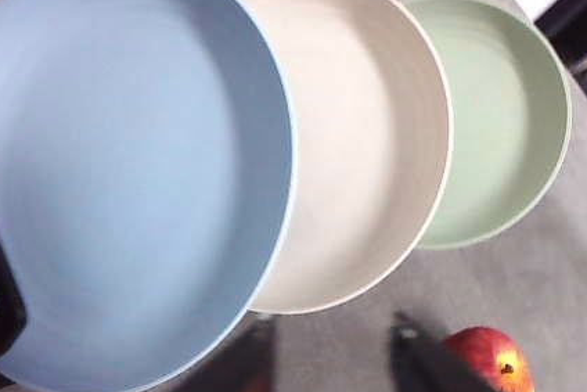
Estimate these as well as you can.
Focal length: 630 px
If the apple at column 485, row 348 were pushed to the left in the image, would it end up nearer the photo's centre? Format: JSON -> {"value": "yes"}
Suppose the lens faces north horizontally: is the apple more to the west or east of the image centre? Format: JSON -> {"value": "east"}
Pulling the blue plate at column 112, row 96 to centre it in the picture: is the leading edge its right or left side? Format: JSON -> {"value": "right"}
